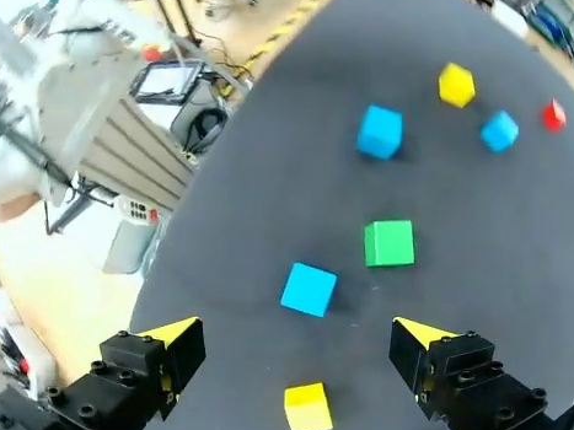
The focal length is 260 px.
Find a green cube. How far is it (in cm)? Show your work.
Location: (390, 242)
Edges: (388, 220), (390, 265)
Span in the image = √((390 − 388)² + (265 − 220)²) = 45 px
Physical span ≈ 3.1 cm
Depth = focal length × physical span / span in the image = 260 × 3.1 / 45 = 17.9 cm
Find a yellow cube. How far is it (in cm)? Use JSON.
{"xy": [307, 409], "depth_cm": 15.1}
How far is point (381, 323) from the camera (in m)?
0.191
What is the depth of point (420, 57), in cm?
23.6
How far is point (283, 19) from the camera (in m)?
1.176
